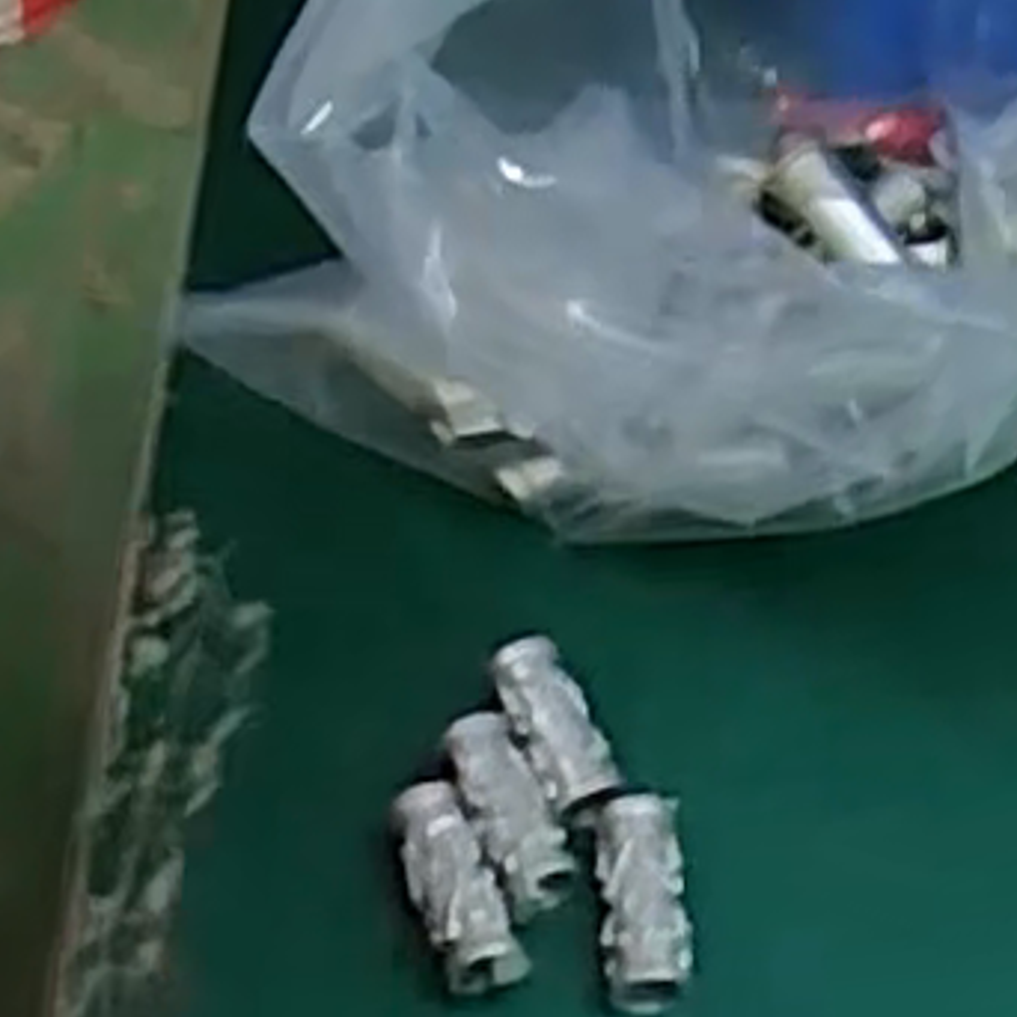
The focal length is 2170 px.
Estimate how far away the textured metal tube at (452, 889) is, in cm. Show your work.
Edge pixels: (409, 788), (496, 992)
Physical size ~ 3.4 cm
Size in pixels = sqrt((496 - 409)**2 + (992 - 788)**2) = 222 px
Depth = focal length * physical size / size in pixels = 2170 * 3.4 / 222 = 33.2 cm
